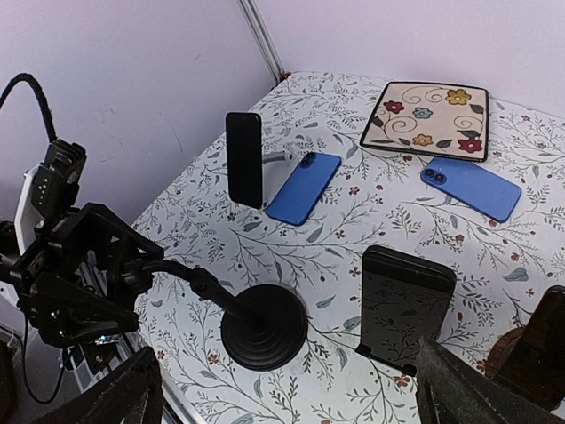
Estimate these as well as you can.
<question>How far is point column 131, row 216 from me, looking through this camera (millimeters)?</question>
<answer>around 686 mm</answer>
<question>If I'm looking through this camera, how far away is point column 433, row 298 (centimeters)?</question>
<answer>around 18.7 cm</answer>
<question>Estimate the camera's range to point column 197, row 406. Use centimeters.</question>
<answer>around 31.8 cm</answer>
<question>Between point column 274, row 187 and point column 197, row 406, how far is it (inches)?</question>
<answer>around 14.2 in</answer>
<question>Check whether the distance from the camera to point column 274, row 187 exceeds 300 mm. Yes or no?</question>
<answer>yes</answer>
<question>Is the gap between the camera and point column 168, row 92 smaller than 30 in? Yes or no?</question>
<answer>yes</answer>
